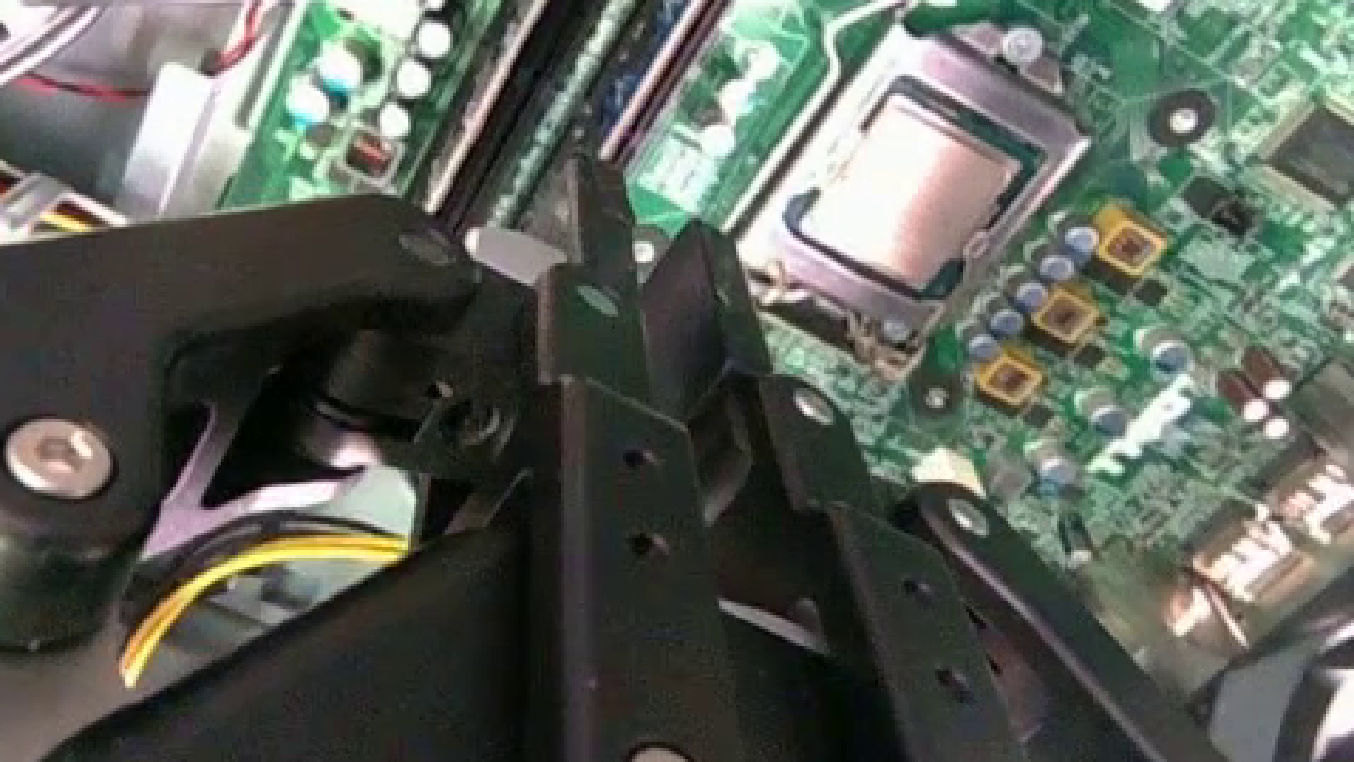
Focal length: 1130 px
Would a positive result for the width of the CPU socket minus the width of the square chip at (1327, 151) indicate a calculation mistake?
No.
Would a coin placed midway between the CPU socket and the square chip at (1327, 151) be on the left of the square chip at (1327, 151) in the photo?
Yes.
One statement says the CPU socket is right of the image centre; another says it is left. Which should be rejected, the first or the second?
The second.
